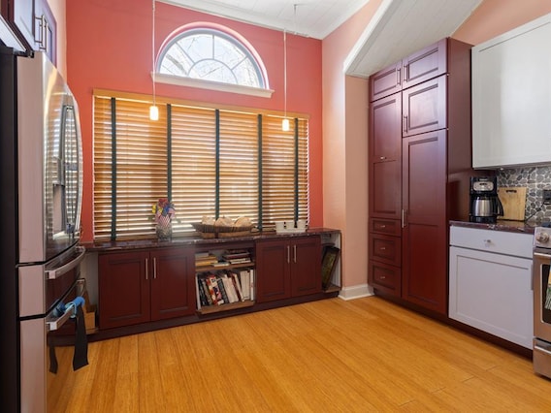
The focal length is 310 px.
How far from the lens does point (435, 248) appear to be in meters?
2.91

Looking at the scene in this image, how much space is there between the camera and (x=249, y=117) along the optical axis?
11.9 ft

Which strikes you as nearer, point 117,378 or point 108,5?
point 117,378

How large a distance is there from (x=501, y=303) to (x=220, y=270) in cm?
250

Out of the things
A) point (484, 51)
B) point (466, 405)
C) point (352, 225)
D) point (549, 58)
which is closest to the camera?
point (466, 405)

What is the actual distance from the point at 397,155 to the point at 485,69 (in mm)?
1039

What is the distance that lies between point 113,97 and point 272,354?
2768 millimetres

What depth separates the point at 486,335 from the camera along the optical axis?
101 inches

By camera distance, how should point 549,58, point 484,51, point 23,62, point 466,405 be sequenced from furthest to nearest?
point 484,51 → point 549,58 → point 466,405 → point 23,62

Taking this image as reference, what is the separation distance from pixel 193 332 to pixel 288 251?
1258mm

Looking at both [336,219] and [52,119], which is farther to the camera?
[336,219]

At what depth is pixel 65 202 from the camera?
1.63 m

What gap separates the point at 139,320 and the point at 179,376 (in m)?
0.85

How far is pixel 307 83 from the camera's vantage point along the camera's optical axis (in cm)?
399

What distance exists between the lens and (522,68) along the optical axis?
2535 mm

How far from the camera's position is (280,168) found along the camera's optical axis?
383cm

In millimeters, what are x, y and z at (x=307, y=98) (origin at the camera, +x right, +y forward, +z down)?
(405, 3985, -1402)

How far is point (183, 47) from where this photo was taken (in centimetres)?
344

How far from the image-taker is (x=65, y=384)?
1677mm

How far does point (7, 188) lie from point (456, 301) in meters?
3.25

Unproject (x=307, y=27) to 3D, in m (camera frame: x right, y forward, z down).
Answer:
(0.41, 3.88, -2.26)

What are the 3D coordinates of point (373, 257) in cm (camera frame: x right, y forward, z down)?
(116, 365, 60)
